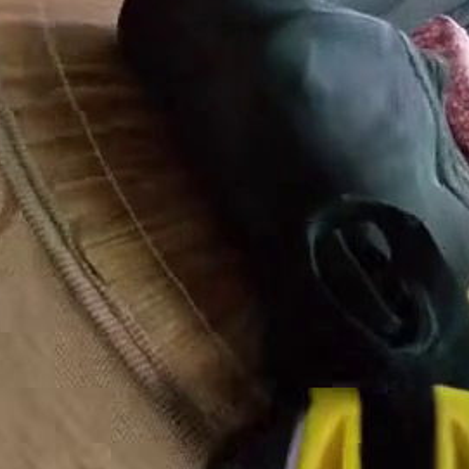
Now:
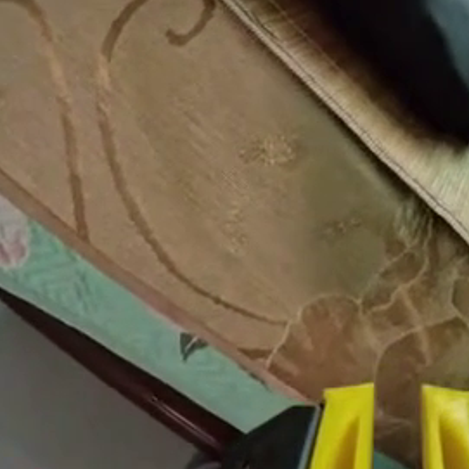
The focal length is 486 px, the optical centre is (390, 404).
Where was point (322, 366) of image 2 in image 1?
out of view
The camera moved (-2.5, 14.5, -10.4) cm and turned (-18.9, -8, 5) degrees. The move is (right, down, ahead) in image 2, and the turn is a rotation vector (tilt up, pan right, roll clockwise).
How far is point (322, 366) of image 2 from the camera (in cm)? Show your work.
Same point in image 1: out of view, so can't triangulate
Estimated depth ~ 38.8 cm
